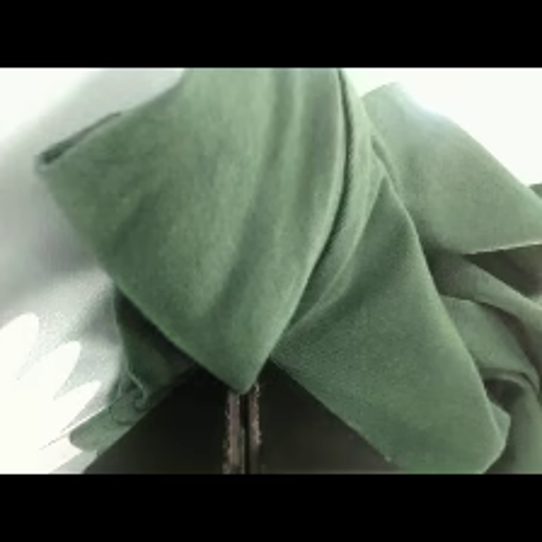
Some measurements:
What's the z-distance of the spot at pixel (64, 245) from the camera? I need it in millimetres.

Approximately 141 millimetres.

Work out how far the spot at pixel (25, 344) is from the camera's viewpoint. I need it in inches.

Somewhere near 6 inches.

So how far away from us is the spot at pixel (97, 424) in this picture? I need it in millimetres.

185 millimetres, roughly.

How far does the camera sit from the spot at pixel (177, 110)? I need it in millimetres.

126 millimetres from the camera.

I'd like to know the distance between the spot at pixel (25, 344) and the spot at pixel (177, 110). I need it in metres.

Roughly 0.07 metres.

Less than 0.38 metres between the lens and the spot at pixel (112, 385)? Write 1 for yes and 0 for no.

1

